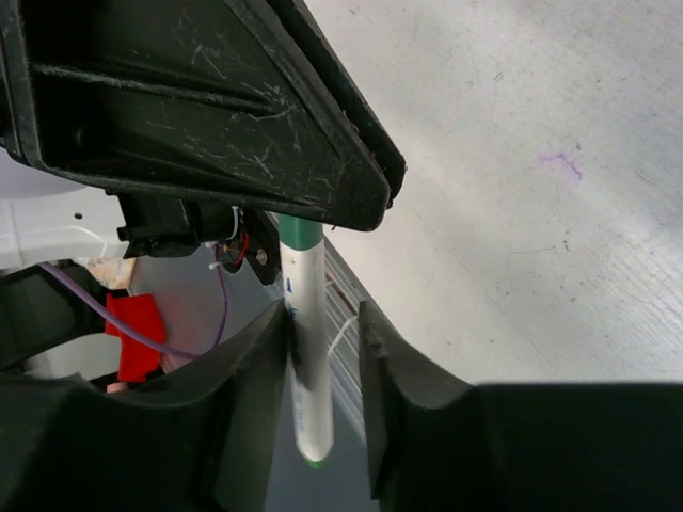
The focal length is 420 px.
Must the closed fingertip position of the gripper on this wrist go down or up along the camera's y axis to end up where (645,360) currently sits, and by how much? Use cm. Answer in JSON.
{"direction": "down", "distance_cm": 3.8}

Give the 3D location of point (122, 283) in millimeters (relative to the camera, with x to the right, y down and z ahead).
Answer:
(-490, 47, 928)

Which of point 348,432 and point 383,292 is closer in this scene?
point 383,292

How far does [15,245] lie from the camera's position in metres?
0.351

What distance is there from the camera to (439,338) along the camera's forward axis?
1.094 feet

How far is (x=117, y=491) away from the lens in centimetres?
4.0

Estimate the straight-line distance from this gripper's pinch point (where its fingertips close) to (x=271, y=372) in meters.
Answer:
0.047

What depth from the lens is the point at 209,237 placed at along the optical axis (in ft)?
1.591

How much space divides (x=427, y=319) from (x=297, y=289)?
0.758 feet

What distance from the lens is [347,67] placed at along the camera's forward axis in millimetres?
349

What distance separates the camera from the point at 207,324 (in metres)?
0.677

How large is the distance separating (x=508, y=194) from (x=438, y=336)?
12.5 cm

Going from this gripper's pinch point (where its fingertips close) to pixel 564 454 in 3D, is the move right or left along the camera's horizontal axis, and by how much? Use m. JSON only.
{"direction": "right", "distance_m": 0.023}

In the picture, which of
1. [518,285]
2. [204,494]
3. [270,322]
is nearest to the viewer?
[204,494]

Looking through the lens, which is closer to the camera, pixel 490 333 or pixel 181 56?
pixel 181 56

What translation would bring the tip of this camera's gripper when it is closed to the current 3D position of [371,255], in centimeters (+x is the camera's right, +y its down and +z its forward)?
(3.3, -2.3, 22.1)

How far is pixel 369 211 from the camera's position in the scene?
100 mm

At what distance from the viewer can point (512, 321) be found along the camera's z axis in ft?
0.929

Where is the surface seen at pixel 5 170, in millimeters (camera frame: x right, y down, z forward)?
(-512, -141, 630)

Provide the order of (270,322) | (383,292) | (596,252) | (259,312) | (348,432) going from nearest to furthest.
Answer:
(270,322)
(596,252)
(383,292)
(348,432)
(259,312)

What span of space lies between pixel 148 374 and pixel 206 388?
93.5 cm

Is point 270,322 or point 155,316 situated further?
point 155,316

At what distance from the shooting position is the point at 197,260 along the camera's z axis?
25.84 inches

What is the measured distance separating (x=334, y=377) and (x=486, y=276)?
0.221 meters

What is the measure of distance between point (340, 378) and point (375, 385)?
37.8 cm

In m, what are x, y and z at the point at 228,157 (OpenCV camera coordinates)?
(-0.027, -0.025, 0.100)

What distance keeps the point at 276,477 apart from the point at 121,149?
600 millimetres
